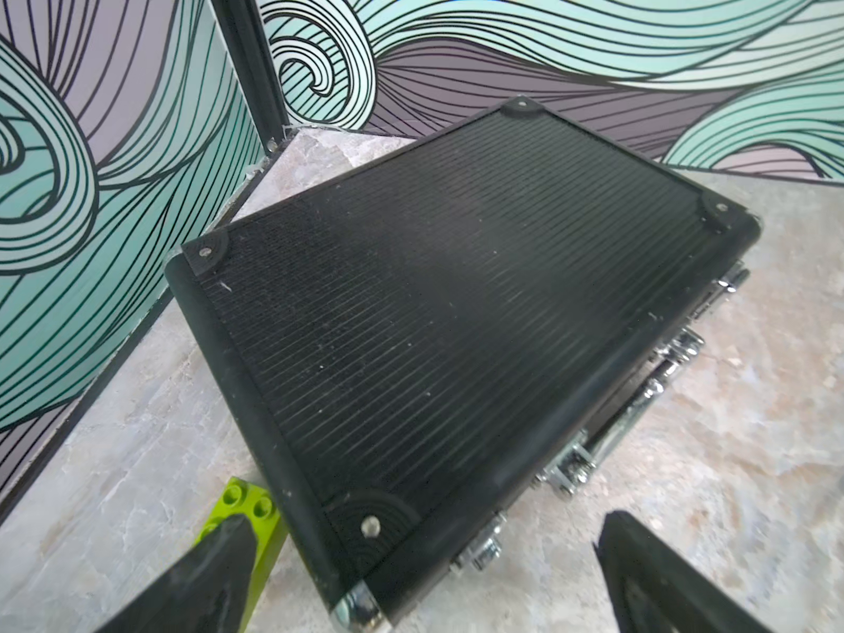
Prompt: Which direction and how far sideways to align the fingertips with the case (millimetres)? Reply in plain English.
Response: Taken left-right from the claw, the case is located 9mm to the right.

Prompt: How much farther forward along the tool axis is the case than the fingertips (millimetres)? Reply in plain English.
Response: The approach-axis offset between the TCP and the case is 83mm.

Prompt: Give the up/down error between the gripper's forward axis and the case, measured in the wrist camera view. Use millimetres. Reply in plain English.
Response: Relative to where the jaws point in the wrist view, the case is 10mm up.

